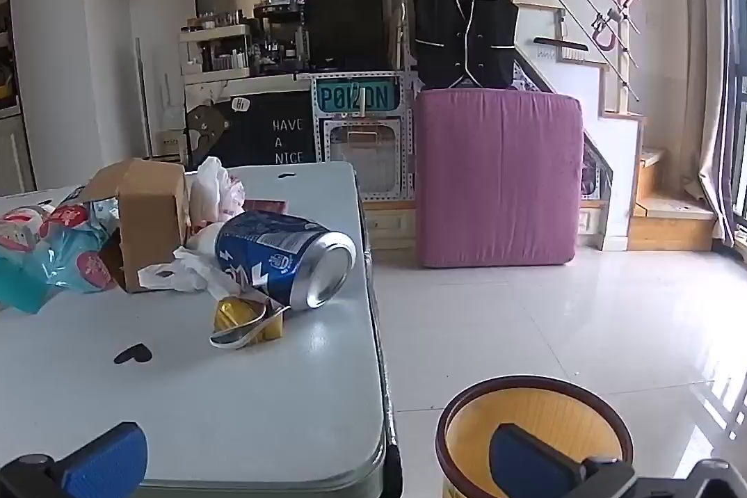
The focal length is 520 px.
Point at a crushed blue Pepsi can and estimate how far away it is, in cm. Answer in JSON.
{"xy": [290, 259], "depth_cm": 33.4}
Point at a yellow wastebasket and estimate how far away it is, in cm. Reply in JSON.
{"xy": [564, 415], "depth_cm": 64.2}
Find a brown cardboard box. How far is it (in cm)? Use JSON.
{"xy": [151, 193], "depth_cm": 38.2}
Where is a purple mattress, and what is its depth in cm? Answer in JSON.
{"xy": [499, 158], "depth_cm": 197.2}
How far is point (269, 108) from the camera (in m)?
2.199
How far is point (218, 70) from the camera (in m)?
2.166
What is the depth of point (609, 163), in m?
2.133
